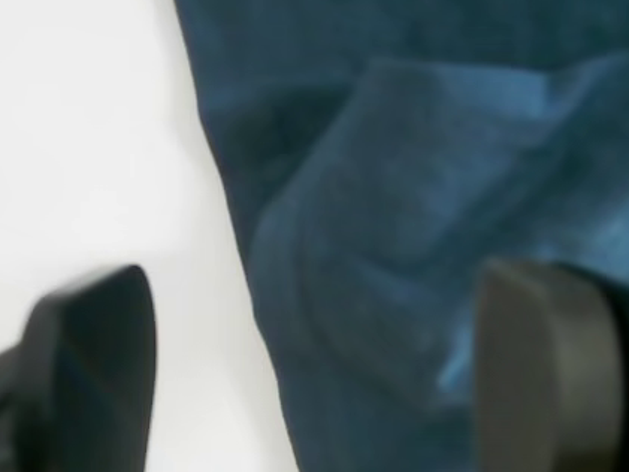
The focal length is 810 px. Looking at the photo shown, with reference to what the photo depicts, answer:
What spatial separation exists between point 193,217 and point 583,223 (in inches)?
3.23

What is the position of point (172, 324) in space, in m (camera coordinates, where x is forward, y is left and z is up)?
(0.189, 0.033, -0.021)

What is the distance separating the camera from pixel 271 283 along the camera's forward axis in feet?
0.568

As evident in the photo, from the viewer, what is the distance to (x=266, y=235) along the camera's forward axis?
0.564ft

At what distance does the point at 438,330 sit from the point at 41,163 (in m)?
0.100

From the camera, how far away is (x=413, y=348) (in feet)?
0.519

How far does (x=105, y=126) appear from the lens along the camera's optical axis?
0.185 metres

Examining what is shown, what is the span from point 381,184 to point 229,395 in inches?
2.52

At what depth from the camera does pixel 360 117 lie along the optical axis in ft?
0.520

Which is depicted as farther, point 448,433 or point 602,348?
point 448,433

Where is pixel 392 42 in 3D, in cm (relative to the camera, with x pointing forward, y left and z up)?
(16.2, -1.5, 3.6)

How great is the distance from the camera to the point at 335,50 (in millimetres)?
165

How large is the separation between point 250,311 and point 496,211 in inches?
2.29

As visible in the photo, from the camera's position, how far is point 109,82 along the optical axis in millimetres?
183

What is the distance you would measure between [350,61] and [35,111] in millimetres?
75

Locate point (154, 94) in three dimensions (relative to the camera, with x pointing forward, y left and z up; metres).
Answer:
(0.179, 0.033, 0.029)

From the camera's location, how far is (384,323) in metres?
0.159

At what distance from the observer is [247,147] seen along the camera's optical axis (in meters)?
0.174
